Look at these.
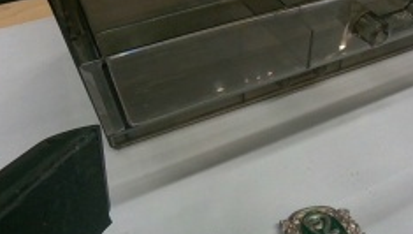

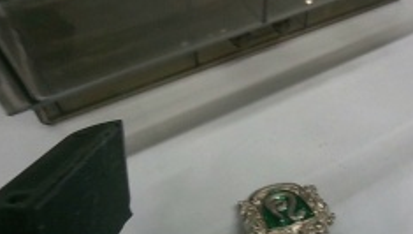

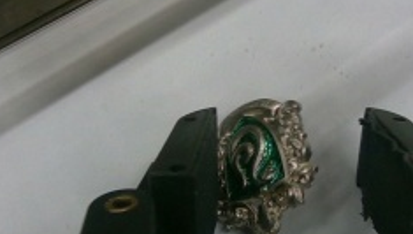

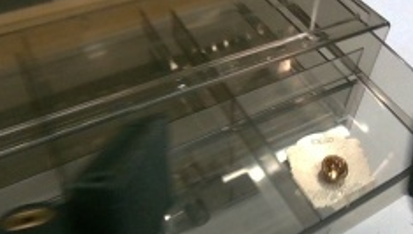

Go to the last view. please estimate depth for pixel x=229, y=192 Somewhere near 21.1 centimetres.
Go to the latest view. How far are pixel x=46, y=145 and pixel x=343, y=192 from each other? My estimate is 14.6 centimetres.
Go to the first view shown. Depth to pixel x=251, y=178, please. Maybe 20.1 centimetres.
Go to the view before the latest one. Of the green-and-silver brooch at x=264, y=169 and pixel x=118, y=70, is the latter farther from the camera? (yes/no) yes
